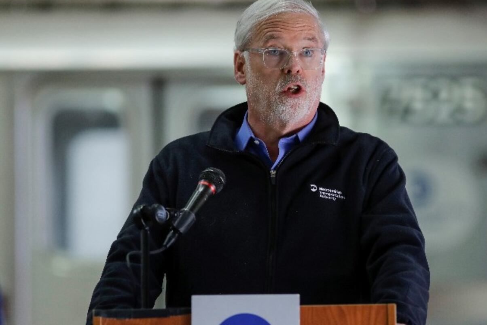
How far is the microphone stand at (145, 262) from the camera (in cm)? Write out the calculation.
Edges: (145, 225), (145, 308)
Physical size across the line of sight ≈ 18.1 cm
Apparent size = 308 − 225 = 83 px
Focal length ≈ 2250 px
Depth = focal length × physical size ÷ apparent size = 2250 × 18.1 ÷ 83 = 490.7 cm
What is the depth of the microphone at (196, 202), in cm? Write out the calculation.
Edges: (219, 169), (166, 248)
Physical size across the line of sight ≈ 21.3 cm
Apparent size = √((219 − 166)² + (248 − 169)²) = 95 px
Depth = focal length × physical size ÷ apparent size = 2250 × 21.3 ÷ 95 = 504.5 cm
